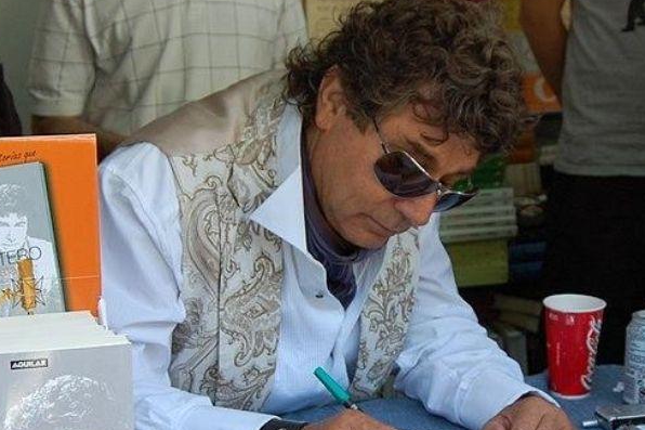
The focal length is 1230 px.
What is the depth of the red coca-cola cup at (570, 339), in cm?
206.8
